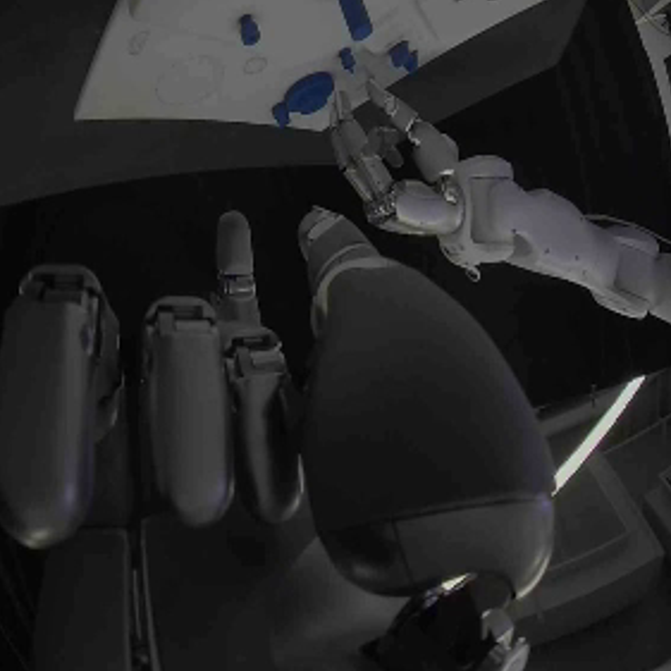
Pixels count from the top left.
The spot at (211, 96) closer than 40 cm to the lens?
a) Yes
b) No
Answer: a
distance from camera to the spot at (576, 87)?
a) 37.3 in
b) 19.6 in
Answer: a
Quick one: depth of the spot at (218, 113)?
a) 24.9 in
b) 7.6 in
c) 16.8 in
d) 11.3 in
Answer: d
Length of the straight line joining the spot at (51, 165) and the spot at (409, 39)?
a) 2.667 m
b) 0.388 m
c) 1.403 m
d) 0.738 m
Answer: b
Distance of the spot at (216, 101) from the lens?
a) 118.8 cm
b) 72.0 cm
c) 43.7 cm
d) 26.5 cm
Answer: d
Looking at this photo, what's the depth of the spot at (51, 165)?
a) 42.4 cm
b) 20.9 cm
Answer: b
